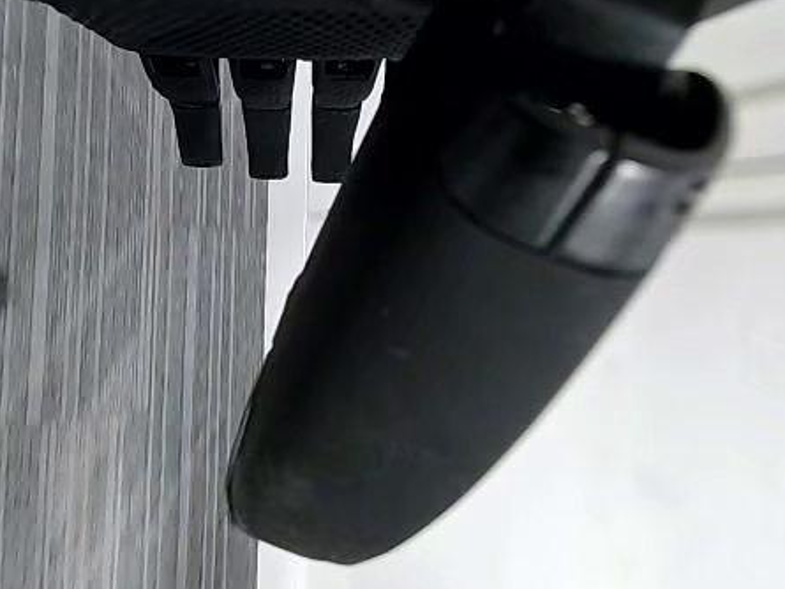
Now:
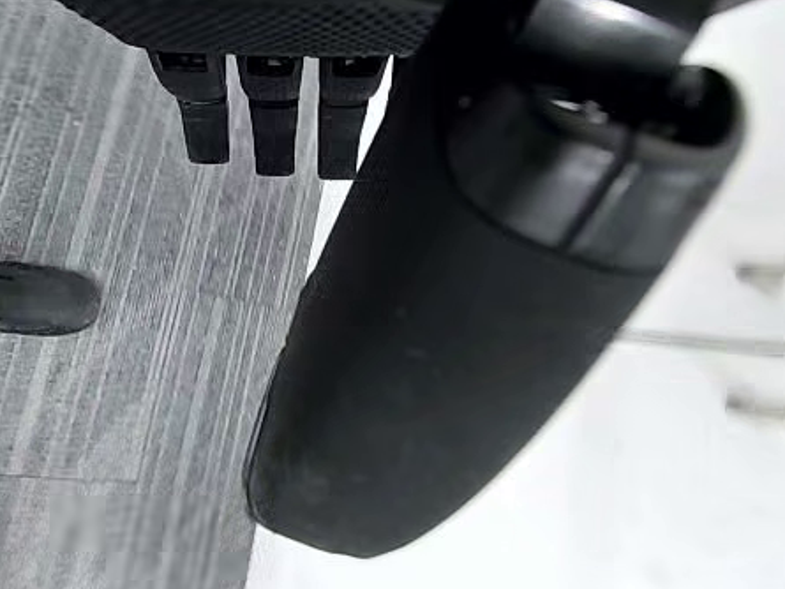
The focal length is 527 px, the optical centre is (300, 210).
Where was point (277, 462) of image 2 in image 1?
on the gripper
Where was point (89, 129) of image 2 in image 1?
[32, 78]
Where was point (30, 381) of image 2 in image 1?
[29, 333]
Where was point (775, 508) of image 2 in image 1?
[695, 301]
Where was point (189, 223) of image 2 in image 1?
[152, 160]
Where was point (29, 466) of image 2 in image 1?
[44, 409]
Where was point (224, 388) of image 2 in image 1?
[212, 310]
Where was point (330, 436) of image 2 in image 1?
on the gripper
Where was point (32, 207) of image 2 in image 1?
out of view
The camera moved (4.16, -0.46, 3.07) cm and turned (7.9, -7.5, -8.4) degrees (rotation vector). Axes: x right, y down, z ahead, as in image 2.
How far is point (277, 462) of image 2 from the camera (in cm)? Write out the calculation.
Match in image 1: it moves with the camera, so can't triangulate
Depth ≈ 7.1 cm
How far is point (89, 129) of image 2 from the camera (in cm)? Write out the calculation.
Match in image 1: (32, 78)
Lens distortion: small
With the camera's turn undone = (32, 78) rotated by (-7.9, 7.5, 8.4) degrees = (135, 128)
Parallax in x = 135 - 89 = 46 px
Pixels from centre = 135 - 300 = -165 px
Depth = (focal length * move right - pixels from centre * move ahead) / parallax = (527 * 4.16 - (-165) * 3.07) / 46 = (2192.32 - (-506.55)) / 46 = 2698.87 / 46 = 58.7 cm
